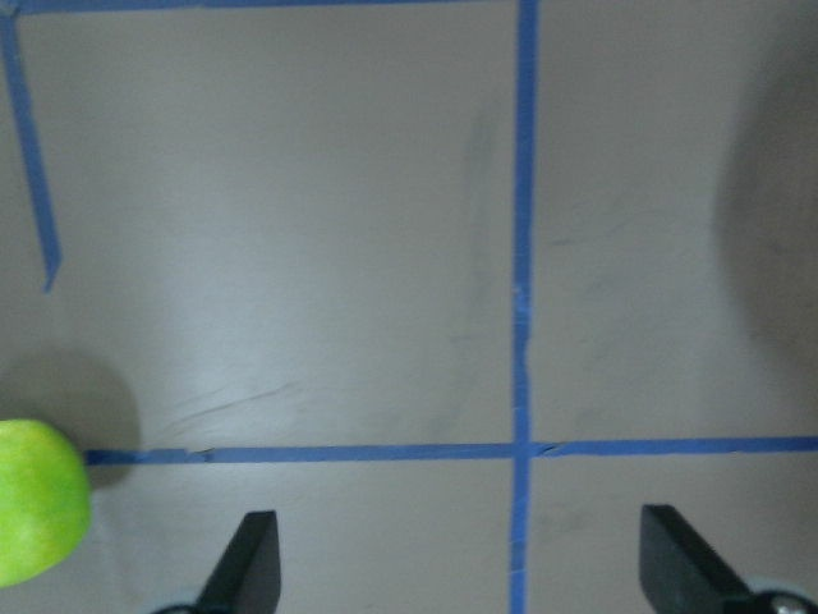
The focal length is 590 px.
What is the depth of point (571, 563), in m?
0.357
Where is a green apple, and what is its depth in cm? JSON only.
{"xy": [44, 479], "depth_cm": 29.0}
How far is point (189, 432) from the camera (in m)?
0.333
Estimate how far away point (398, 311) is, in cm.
31.1
